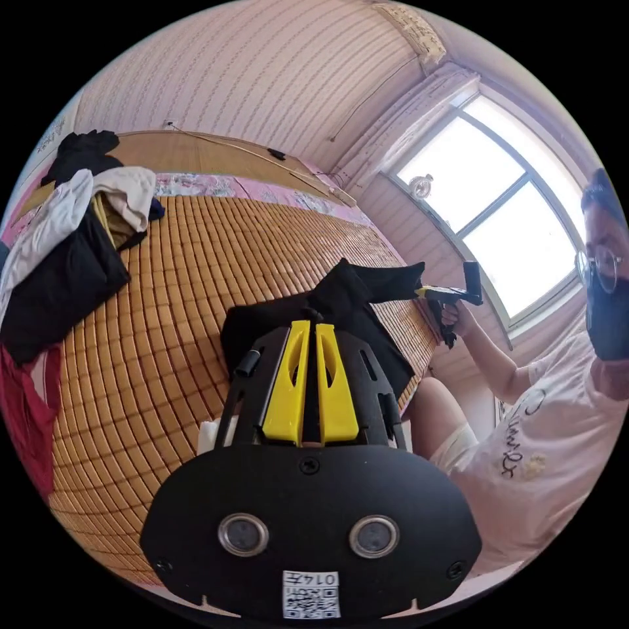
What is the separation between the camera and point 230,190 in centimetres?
60.0

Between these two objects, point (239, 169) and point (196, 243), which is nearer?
point (196, 243)

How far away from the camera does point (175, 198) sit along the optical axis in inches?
16.80

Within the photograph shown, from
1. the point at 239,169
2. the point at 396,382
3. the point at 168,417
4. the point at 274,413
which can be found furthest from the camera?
the point at 239,169

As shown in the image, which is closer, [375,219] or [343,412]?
[343,412]

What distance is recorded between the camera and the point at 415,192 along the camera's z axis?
1.54m

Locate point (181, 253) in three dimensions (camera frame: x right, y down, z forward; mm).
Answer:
(-330, -164, 361)

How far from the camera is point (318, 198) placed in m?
1.07

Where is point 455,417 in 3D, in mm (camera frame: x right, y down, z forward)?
(502, 345, 501)

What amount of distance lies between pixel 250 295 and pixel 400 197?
2.12 meters

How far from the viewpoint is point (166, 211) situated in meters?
0.39

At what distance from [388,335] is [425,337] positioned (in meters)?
0.38

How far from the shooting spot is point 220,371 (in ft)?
0.99

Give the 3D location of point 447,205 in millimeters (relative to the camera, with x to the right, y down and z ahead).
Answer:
(1453, -1287, 1501)

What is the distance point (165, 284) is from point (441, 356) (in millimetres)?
2399

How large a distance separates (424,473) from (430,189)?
92.99 inches

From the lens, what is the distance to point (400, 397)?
528mm

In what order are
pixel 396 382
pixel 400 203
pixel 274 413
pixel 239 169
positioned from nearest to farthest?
pixel 274 413, pixel 396 382, pixel 239 169, pixel 400 203

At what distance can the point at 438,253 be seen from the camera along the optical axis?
161.9 centimetres

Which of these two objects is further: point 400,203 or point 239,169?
point 400,203

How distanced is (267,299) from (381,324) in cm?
41.7

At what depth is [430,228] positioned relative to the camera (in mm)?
1593

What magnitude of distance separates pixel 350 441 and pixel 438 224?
221.2 centimetres
